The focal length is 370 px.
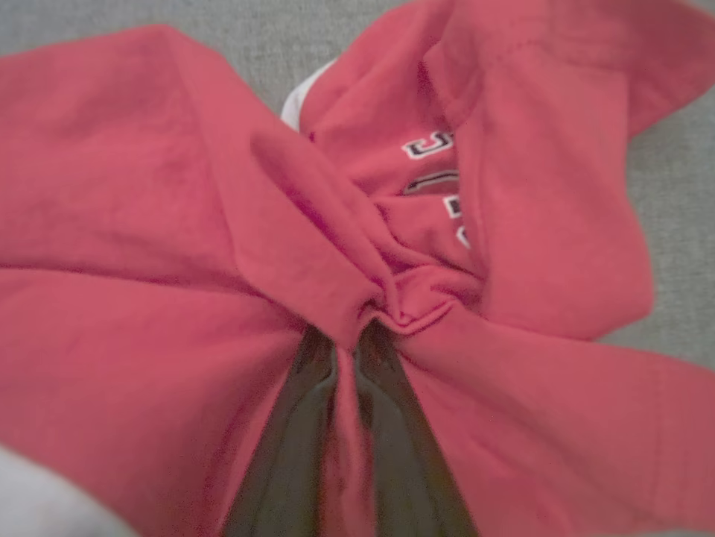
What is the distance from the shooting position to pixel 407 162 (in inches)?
3.86

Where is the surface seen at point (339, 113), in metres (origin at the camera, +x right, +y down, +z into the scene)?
(-0.005, -0.039, 0.094)

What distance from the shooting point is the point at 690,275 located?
0.360 feet

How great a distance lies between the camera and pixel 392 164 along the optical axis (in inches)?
3.86

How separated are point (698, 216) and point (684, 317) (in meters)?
0.03

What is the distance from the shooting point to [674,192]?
0.11 m

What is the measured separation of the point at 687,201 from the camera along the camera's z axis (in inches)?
4.41

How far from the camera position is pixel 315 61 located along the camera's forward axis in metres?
0.11

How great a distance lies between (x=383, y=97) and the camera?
94mm

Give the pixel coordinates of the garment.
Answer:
[91, 223]

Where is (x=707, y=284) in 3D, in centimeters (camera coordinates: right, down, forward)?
(10.7, 0.5, 11.0)

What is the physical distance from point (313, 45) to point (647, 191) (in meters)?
0.11

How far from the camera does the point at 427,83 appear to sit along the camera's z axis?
0.10m
